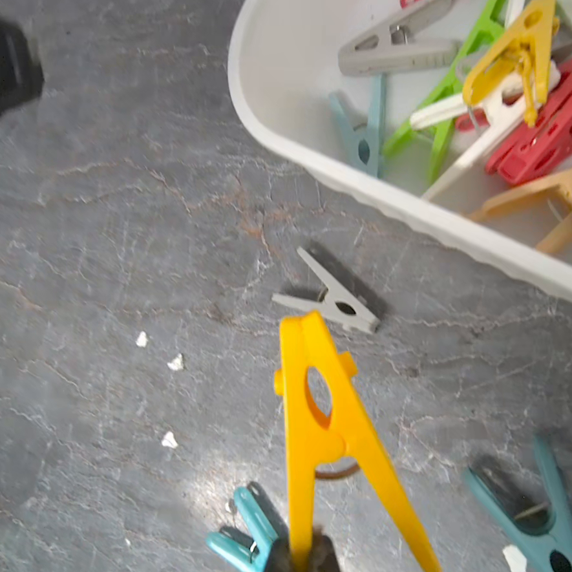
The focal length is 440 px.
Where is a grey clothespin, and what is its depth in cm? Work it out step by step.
Pixel: (385, 48)
Endpoints: (408, 6), (442, 66)
Span in pixels = sqrt((442 - 408)^2 + (66 - 6)^2) = 69 px
Real span: about 3.2 cm
Depth = focal length * real span / span in pixels = 440 * 3.2 / 69 = 20.4 cm
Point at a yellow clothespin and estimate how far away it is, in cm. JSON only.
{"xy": [320, 436], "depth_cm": 8.7}
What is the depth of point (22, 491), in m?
0.286
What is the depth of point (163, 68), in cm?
29.4
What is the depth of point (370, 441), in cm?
9.1
